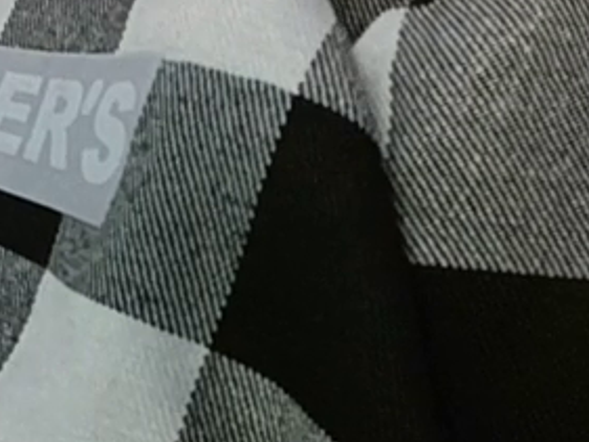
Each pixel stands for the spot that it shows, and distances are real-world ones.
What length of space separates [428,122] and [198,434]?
5.4 cm

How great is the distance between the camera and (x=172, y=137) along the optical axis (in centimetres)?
10.9

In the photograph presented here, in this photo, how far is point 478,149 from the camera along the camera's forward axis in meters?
0.096

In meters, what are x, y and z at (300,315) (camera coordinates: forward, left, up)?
(0.096, -0.001, -0.013)

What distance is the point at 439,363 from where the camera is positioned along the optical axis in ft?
0.304

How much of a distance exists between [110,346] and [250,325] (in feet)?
0.075

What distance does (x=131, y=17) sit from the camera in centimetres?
12.0

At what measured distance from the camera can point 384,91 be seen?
10.4 centimetres

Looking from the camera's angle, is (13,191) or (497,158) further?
(13,191)

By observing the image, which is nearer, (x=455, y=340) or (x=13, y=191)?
(x=455, y=340)

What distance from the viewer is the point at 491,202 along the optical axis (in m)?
0.095

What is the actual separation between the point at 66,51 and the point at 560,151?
0.286 feet

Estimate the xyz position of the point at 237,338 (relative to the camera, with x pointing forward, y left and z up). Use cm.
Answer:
(9.9, 0.8, -1.6)

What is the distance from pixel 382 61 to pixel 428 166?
0.060 feet

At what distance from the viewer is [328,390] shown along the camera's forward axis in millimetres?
92

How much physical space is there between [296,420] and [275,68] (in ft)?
0.164

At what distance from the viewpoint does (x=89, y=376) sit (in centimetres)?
10.5

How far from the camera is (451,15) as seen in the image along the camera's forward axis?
0.103 metres

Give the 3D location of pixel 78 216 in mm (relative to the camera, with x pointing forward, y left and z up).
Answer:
(114, 35, 1)

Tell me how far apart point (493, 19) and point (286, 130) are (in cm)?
3.5

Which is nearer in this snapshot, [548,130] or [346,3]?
[548,130]
